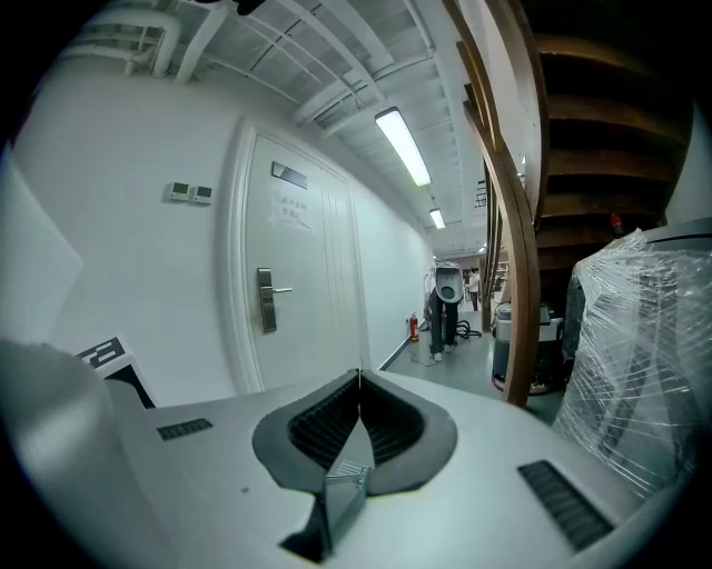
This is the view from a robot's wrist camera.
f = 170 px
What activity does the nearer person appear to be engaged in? The person appears to be holding or carrying a large pale object with a dark opening.
Camera distance of the surface at (507, 328)? Report lengths in m. Answer in JSON. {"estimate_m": 1.21}
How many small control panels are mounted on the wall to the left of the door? Two control panels
Calculate the distance from the door notice located at (295, 211) to the surface at (411, 192). Report lengths in m. Answer in JSON. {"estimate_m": 2.88}
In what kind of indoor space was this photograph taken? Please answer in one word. Corridor
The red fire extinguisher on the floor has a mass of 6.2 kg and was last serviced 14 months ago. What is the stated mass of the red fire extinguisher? 6.2 kg
Give me the depth of the surface at (439, 351). Report lengths in m. Answer in JSON. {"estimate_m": 2.23}
Tell me the distance between the camera and the surface at (411, 192). Report lengths in m. Answer in JSON. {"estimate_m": 3.13}
